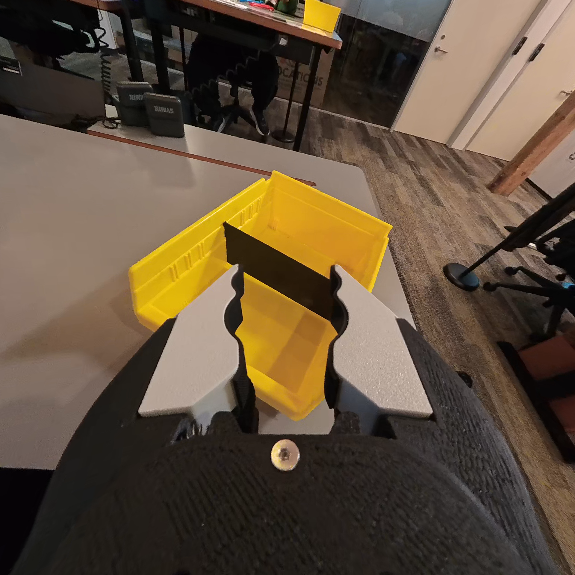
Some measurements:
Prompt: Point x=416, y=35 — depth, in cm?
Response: 285 cm

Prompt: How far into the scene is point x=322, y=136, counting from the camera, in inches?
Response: 111 in

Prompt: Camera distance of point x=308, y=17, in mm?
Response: 1434 mm

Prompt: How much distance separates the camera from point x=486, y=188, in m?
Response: 2.90 m

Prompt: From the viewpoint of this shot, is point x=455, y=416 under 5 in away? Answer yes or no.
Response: yes

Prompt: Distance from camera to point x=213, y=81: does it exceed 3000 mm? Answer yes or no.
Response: no

